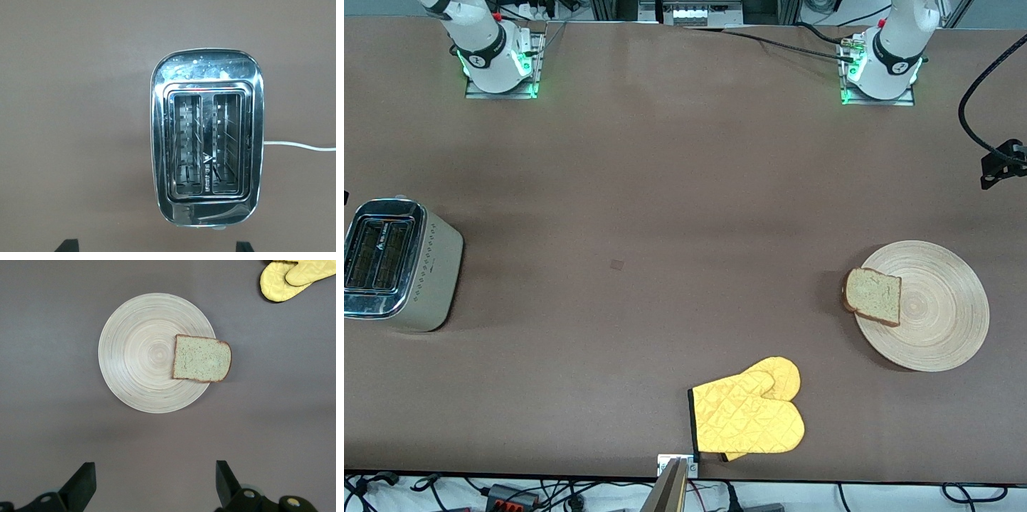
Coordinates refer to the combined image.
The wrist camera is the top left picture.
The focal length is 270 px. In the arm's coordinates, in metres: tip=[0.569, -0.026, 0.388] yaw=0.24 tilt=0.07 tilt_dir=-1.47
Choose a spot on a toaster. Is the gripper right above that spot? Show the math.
Toaster: pixel (207, 150)
Where the gripper would land: (169, 165)
Error right in the picture: about 0.053 m
Error up in the picture: about 0.021 m
Picture right, in the arm's axes = (cos(yaw), sin(yaw)) = (cos(0.24), sin(0.24)) = (0.971, 0.238)
Picture up, in the arm's axes = (-sin(yaw), cos(yaw)) = (-0.238, 0.971)
Move = error right * picture right + error up * picture up = 0.053 * (0.971, 0.238) + 0.021 * (-0.238, 0.971) = (0.046, 0.033) m
Target = tip + move = (0.569, -0.026) + (0.046, 0.033) = (0.615, 0.007) m
Distance to move = sqrt(0.046^2 + 0.033^2) = 0.057 m
Lined up (within 0.02 m)? 0.057 >= 0.02, so no
